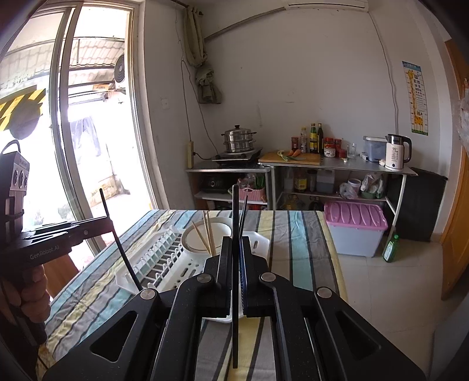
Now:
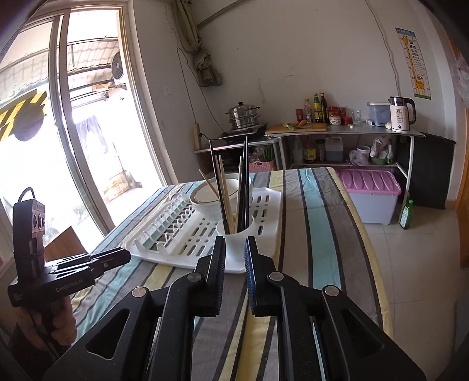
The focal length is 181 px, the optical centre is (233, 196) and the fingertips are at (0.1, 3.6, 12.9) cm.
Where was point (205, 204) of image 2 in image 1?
[195, 252]
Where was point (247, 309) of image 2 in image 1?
[231, 354]
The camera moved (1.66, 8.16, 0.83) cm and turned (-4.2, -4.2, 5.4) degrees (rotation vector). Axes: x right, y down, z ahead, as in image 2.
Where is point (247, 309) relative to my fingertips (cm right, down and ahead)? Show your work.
Match in image 1: (231, 354)
Lens distortion: too large to triangulate
Estimated depth ≈ 22.3 cm
Right of the camera ≈ 2.0 cm
Down from the camera ≈ 16.3 cm
Offset = (right, down, depth) - fingertips = (2.0, 16.3, 22.3) - (0.1, 3.6, 12.9) = (1.9, 12.7, 9.4) cm
Between the fingers? no
